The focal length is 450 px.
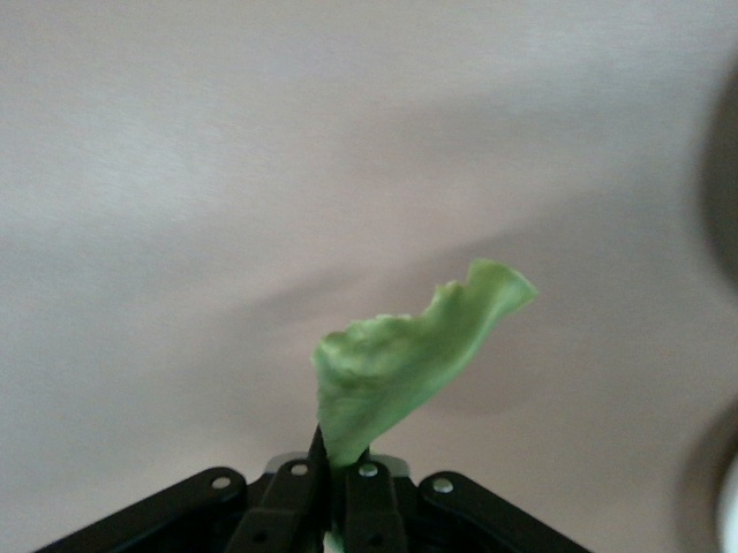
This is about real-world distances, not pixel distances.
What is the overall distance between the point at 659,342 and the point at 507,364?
86 mm

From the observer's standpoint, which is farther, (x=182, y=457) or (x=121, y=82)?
(x=182, y=457)

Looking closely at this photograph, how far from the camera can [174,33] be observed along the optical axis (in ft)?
0.654

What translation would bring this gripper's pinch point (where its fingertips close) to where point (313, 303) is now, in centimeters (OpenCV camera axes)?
(-2.1, -5.1, 7.3)

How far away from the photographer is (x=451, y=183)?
8.74 inches

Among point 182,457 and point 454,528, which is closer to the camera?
point 454,528

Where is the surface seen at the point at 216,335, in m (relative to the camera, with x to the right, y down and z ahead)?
(-0.084, 0.029, 0.241)

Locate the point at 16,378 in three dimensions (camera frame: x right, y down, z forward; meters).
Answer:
(-0.197, 0.054, 0.245)

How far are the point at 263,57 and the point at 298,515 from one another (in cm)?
19.1

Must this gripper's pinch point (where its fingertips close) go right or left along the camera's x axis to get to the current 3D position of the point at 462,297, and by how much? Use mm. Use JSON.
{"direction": "right", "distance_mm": 39}

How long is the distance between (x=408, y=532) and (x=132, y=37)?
22.7 cm

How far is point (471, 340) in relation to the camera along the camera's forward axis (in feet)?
0.477

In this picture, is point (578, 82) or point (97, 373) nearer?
point (578, 82)

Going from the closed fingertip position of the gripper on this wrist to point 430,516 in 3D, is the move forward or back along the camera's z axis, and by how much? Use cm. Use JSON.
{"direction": "back", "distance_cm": 5.8}

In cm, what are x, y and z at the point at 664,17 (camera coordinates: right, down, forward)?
(13.4, -12.1, 20.3)

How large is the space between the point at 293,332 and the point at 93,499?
0.167 metres

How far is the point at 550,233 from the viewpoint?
23.0 cm

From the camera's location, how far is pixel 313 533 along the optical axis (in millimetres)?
107

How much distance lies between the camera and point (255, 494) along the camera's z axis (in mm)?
114

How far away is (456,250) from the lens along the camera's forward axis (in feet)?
0.760

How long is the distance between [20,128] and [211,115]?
0.296 feet

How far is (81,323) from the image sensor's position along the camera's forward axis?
0.777ft

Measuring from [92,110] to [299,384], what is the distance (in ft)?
0.559

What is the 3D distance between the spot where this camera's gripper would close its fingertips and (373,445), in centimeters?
10.6

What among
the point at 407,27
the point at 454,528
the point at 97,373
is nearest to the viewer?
the point at 454,528

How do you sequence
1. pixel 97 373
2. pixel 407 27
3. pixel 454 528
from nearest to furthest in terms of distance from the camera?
pixel 454 528 → pixel 407 27 → pixel 97 373

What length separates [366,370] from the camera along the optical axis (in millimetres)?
128
